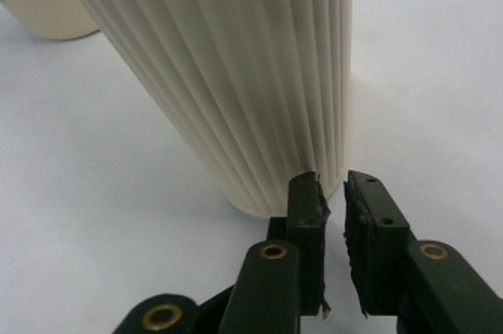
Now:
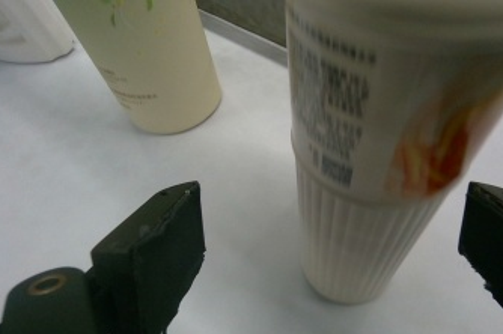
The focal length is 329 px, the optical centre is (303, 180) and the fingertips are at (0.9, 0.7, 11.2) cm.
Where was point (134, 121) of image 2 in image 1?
[27, 26]
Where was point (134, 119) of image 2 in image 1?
[27, 25]
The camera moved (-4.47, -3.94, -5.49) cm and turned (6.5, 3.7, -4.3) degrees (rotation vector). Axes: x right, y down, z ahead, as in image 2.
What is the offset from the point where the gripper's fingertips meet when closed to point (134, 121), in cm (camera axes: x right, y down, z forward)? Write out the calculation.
In image 1: (27, 26)
Lens distortion: small
Corrected for the turn = (27, 26) rotated by (-6.5, -3.7, 4.3) degrees = (15, 41)
Disparity in x = 15 - 134 = -119 px
Pixels from centre = 15 - 303 = -288 px
Depth = (focal length · move right - pixels from centre · move ahead) / disparity = (329 · (-4.47) - (-288) · (-5.49)) / (-119) = (-1470.63 - 1581.12) / (-119) = -3051.75 / (-119) = 25.6 cm
Right of the camera ≈ -13.3 cm
Down from the camera ≈ -4.6 cm
Offset = (right, down, depth) - fingertips = (-13.3, -4.6, 25.6) - (0.9, 0.7, 11.2) = (-14.2, -5.3, 14.4) cm
Between the fingers? no
